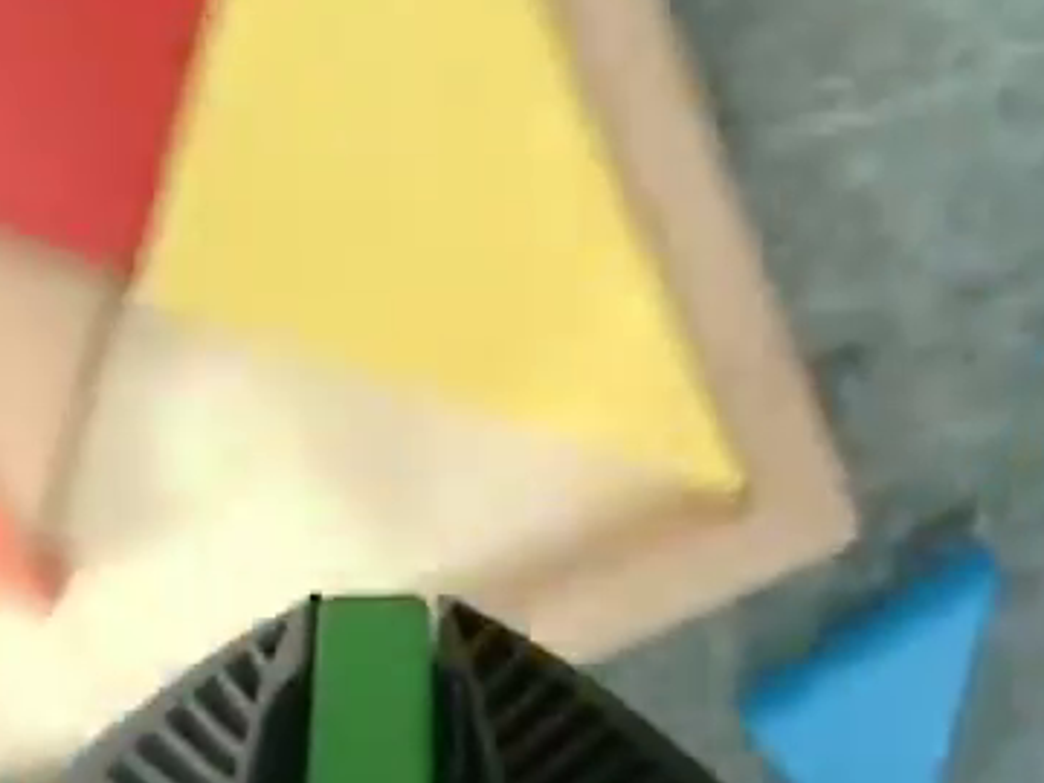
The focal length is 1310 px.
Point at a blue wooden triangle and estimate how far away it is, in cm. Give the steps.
Position in the image: (877, 697)
Edge pixels: (764, 678), (955, 730)
Span in the image = √((955 − 764)² + (730 − 678)²) = 198 px
True span ≈ 2.3 cm
Distance from the camera = focal length × true span ÷ span in the image = 1310 × 2.3 ÷ 198 = 15.2 cm
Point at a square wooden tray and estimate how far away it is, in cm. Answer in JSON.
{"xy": [787, 482], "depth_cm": 15.1}
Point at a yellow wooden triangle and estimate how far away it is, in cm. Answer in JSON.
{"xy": [413, 189], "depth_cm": 13.8}
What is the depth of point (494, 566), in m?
0.158
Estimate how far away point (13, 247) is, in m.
0.141
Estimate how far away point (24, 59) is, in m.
0.133
